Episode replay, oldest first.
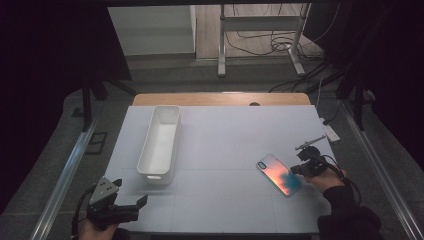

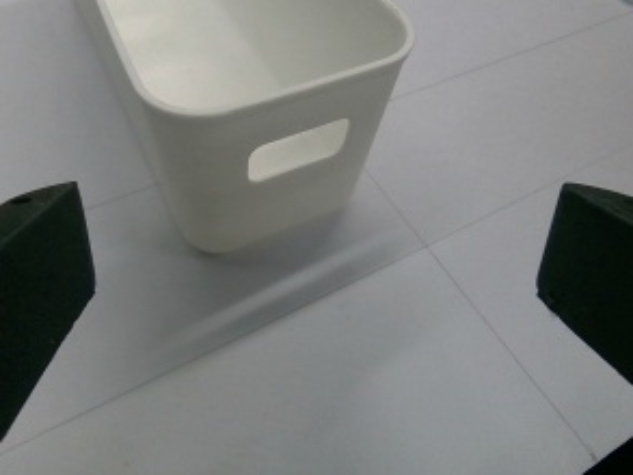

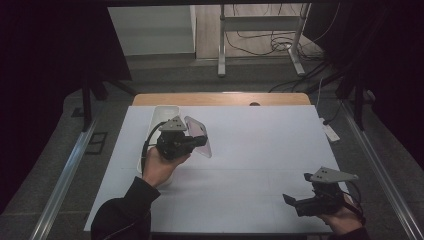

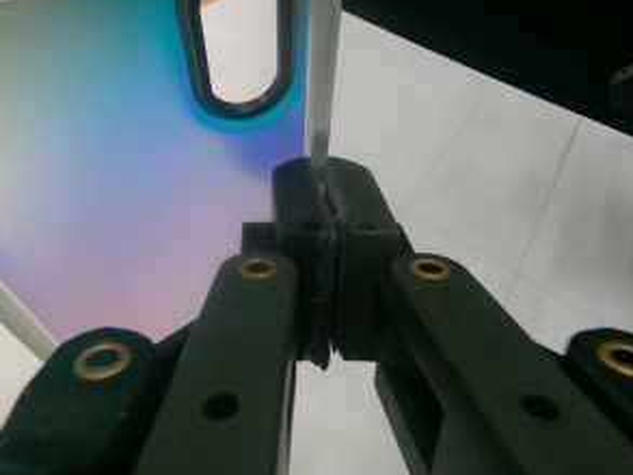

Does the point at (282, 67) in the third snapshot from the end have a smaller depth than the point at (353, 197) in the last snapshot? nope
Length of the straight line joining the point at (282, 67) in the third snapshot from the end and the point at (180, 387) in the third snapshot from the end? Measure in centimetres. ~18.4 cm
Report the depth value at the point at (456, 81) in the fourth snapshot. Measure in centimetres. ~50.0 cm
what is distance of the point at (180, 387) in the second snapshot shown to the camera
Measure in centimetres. ~18.2 cm
